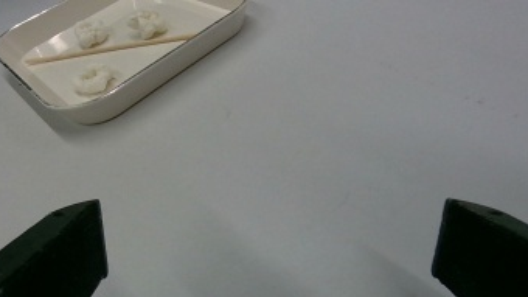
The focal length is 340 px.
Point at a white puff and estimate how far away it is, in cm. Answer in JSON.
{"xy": [92, 31], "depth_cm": 23.9}
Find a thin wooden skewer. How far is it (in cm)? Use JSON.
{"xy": [39, 59], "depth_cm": 25.0}
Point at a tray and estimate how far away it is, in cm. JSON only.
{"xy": [55, 73], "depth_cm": 23.3}
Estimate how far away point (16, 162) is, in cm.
18.4
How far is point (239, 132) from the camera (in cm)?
16.6
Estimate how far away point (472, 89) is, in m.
0.156
